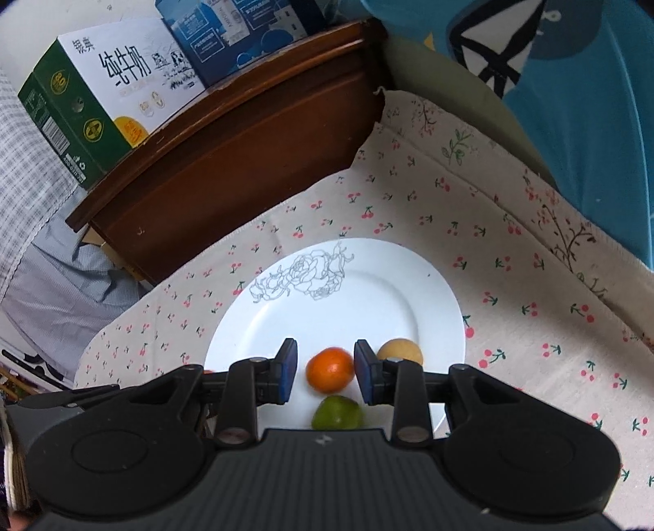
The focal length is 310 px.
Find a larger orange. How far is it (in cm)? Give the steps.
Location: (330, 369)
Edges: (313, 388), (348, 352)
Span in pixels = √((348 - 313)² + (388 - 352)²) = 50 px
Actual span ≈ 3.1 cm
Depth = focal length × actual span / span in pixels = 310 × 3.1 / 50 = 19.2 cm
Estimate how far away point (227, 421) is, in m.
0.062
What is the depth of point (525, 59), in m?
0.094
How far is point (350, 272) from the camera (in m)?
0.255
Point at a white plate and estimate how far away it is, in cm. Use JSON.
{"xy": [339, 292], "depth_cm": 24.9}
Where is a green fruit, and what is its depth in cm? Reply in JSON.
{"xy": [337, 411], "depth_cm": 15.9}
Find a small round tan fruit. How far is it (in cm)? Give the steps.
Location: (400, 347)
Edges: (380, 347), (421, 353)
Span in pixels = √((421 - 380)² + (353 - 347)²) = 41 px
Actual span ≈ 2.4 cm
Depth = focal length × actual span / span in pixels = 310 × 2.4 / 41 = 18.1 cm
